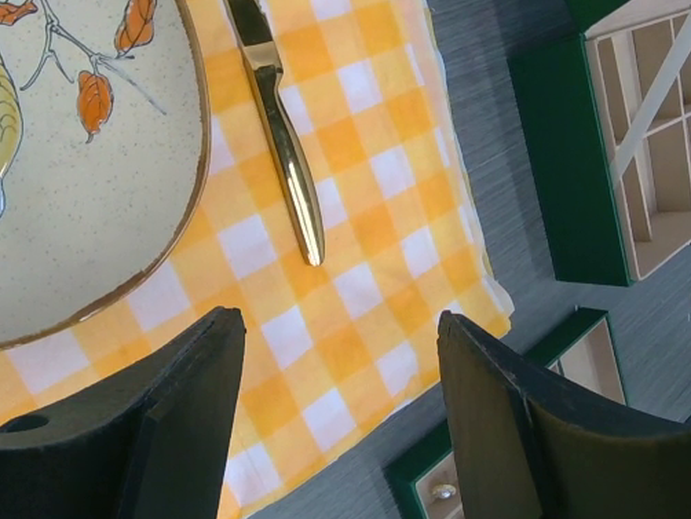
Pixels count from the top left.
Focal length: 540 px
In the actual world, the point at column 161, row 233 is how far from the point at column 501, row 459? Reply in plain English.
About 182 millimetres, straight-line.
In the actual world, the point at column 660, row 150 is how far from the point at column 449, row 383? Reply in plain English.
About 431 millimetres, straight-line.
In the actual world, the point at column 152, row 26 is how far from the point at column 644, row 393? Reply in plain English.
About 496 millimetres, straight-line.
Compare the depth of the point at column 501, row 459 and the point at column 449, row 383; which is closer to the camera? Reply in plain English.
The nearer one is the point at column 501, row 459.
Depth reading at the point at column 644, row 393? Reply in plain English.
Approximately 491 millimetres.
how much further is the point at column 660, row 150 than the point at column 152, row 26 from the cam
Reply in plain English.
Close to 231 millimetres.
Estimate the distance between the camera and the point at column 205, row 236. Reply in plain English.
Looks like 260 millimetres.
